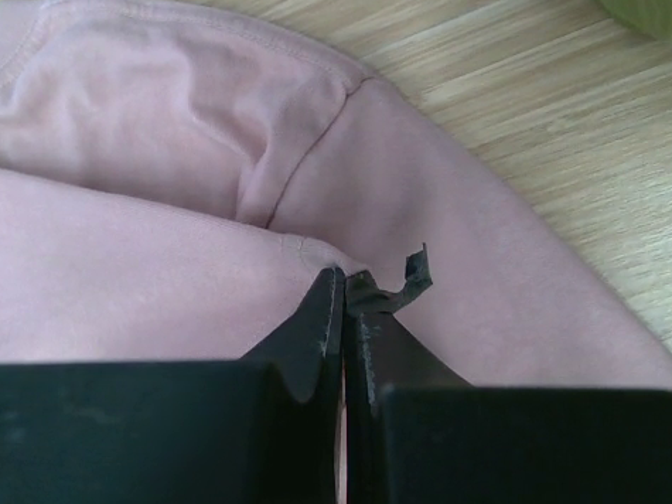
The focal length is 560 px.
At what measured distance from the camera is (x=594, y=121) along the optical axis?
15.7 centimetres

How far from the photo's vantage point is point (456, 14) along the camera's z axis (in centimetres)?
16.5

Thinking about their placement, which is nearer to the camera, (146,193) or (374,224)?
(374,224)

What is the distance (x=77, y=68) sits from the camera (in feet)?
0.647

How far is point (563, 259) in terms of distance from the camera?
0.535 feet

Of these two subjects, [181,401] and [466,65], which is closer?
[181,401]

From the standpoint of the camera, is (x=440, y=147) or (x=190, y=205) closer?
(x=440, y=147)

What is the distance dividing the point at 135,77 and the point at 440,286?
0.127 metres

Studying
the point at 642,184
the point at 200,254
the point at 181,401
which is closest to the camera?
the point at 181,401

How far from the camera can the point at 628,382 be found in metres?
0.161

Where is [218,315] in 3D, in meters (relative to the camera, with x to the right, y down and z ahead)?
(-0.039, 0.021, 0.190)

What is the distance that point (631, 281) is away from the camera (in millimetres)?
158

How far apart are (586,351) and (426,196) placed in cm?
6.7

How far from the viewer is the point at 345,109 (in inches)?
6.60

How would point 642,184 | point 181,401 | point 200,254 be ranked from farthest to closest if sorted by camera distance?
point 200,254
point 642,184
point 181,401

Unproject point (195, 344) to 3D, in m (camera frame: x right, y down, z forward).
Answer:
(-0.048, 0.032, 0.195)

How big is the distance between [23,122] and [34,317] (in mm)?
74

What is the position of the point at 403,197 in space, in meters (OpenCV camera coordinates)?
(0.021, -0.017, 0.171)

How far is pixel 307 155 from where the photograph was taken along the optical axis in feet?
0.568

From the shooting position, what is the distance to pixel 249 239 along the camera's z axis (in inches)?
7.03

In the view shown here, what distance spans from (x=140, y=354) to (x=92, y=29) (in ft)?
0.380

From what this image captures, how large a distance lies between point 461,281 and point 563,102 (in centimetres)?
6.1

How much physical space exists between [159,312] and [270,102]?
0.271 feet
